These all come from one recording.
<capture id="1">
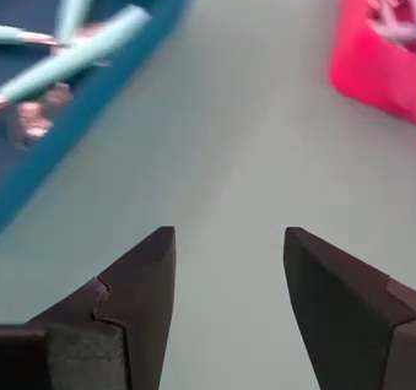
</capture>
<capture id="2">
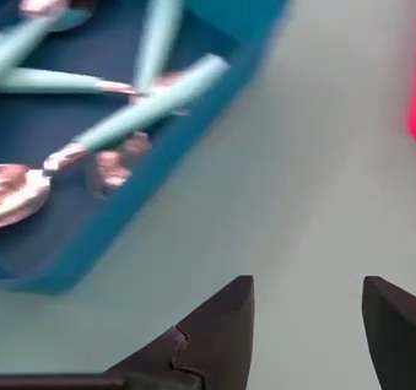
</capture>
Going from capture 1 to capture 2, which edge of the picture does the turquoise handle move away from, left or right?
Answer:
left
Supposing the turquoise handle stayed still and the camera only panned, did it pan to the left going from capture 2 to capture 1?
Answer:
no
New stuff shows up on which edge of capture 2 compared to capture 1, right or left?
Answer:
left
